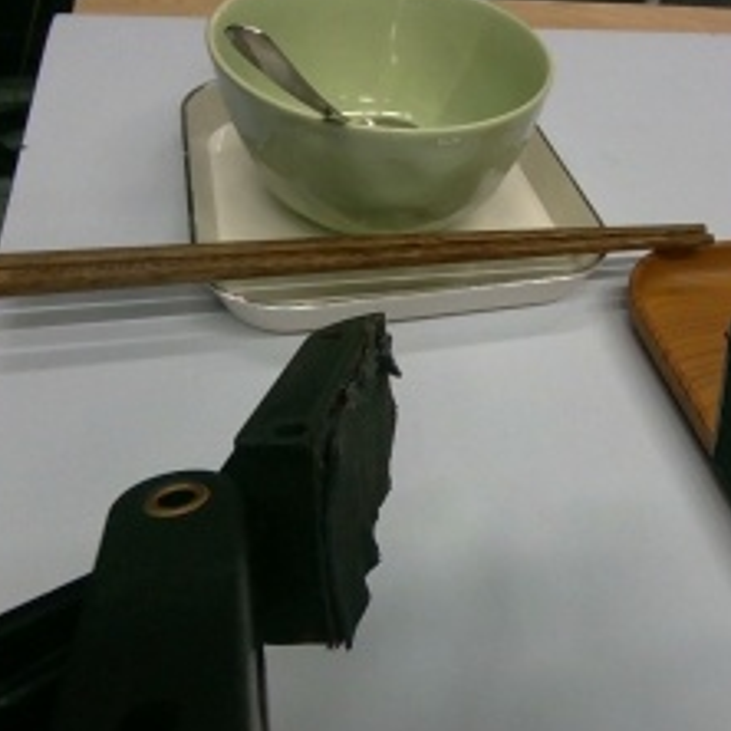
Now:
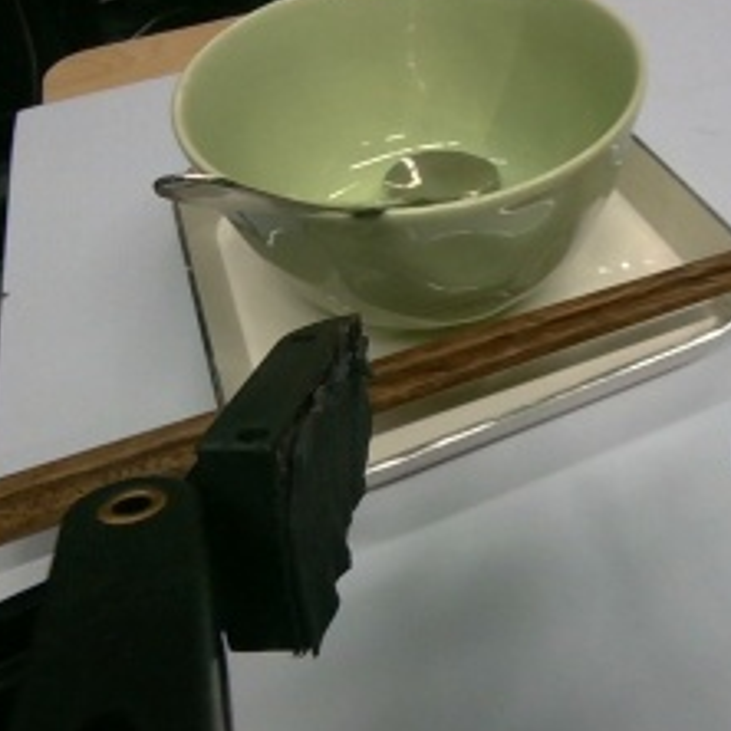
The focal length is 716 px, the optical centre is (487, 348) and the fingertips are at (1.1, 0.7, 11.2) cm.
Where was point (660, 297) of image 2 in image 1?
[531, 244]
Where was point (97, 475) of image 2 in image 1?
[95, 265]
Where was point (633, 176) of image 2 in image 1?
[533, 157]
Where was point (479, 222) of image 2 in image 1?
[413, 152]
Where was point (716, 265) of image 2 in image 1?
[576, 233]
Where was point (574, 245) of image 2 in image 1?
[478, 195]
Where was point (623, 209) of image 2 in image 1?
[521, 180]
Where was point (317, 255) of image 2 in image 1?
[292, 154]
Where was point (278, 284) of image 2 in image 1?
[251, 184]
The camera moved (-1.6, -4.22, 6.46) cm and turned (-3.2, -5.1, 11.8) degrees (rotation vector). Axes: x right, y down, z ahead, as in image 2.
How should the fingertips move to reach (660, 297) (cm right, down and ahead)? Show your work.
In image 1: (531, 244)
Lens distortion: small
Corrected for the turn = (531, 244) rotated by (3.2, 5.1, -11.8) degrees = (569, 188)
Disparity in y = 188 - 297 = -109 px
Pixels from centre = 188 - 348 = -160 px
Depth = (focal length · move down - pixels from centre · move ahead) / disparity = (716 · (-4.22) - (-160) · 6.46) / (-109) = (-3021.52 - (-1033.6)) / (-109) = -1987.92 / (-109) = 18.2 cm
Right of the camera = (x - centre x) · depth / focal length = (660 - 487) · 18.2 / 716 = 4.4 cm
Down from the camera = (y - centre y) · depth / focal length = (297 - 348) · 18.2 / 716 = -1.3 cm
Offset = (right, down, depth) - fingertips = (4.4, -1.3, 18.2) - (1.1, 0.7, 11.2) = (3.3, -2.0, 7.0) cm
If I closed now, would that point be between the fingertips? no
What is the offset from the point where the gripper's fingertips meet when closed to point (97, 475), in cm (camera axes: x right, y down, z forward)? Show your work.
In image 1: (95, 265)
Lens distortion: small
Corrected for the turn = (95, 265) rotated by (3.2, 5.1, -11.8) degrees = (160, 302)
Disparity in y = 302 - 475 = -173 px
Pixels from centre = 302 - 348 = -46 px
Depth = (focal length · move down - pixels from centre · move ahead) / disparity = (716 · (-4.22) - (-46) · 6.46) / (-173) = (-3021.52 - (-297.16)) / (-173) = -2724.36 / (-173) = 15.7 cm
Right of the camera = (x - centre x) · depth / focal length = (97 - 487) · 15.7 / 716 = -8.6 cm
Down from the camera = (y - centre y) · depth / focal length = (475 - 348) · 15.7 / 716 = 2.8 cm
Offset = (right, down, depth) - fingertips = (-8.6, 2.8, 15.7) - (1.1, 0.7, 11.2) = (-9.7, 2.1, 4.5) cm
If I closed now, would that point be between the fingertips? no
